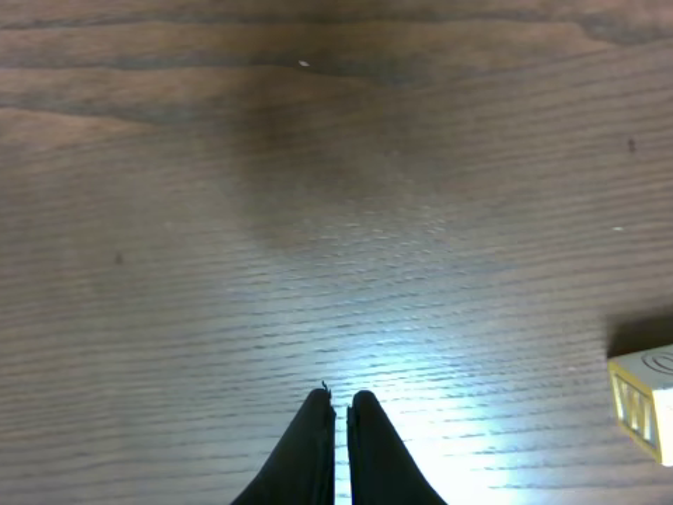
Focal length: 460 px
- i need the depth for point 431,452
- About 0.188 meters from the camera.
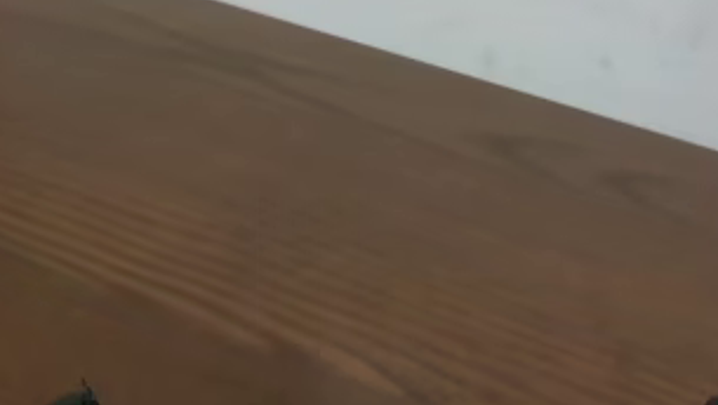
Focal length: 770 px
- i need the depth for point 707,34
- About 0.547 meters from the camera.
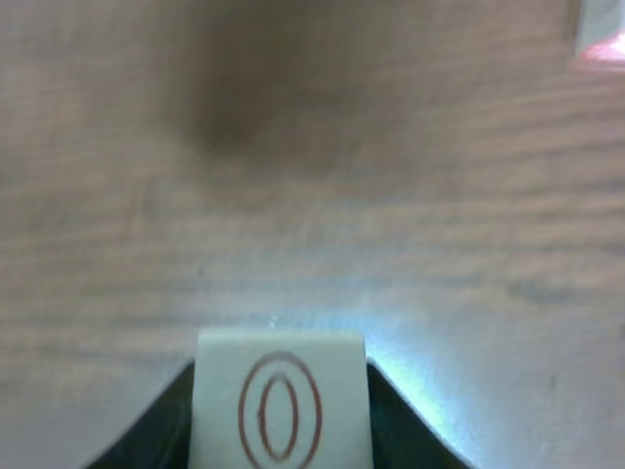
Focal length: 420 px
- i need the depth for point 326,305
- About 0.188 meters from the camera.
